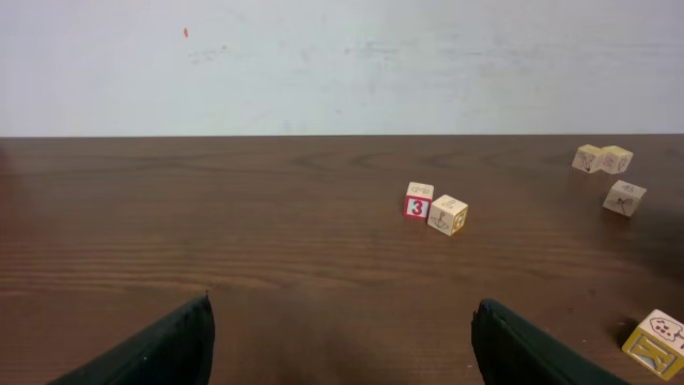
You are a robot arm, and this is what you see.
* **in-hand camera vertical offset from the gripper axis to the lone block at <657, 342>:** 0.13 metres down
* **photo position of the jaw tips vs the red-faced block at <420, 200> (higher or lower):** lower
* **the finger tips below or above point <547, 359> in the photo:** above
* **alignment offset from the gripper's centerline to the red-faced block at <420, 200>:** 0.09 metres right and 0.11 metres down
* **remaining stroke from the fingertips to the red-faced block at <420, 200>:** 0.28 metres
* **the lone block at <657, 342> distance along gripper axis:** 0.10 metres
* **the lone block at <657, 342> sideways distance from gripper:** 0.22 metres right
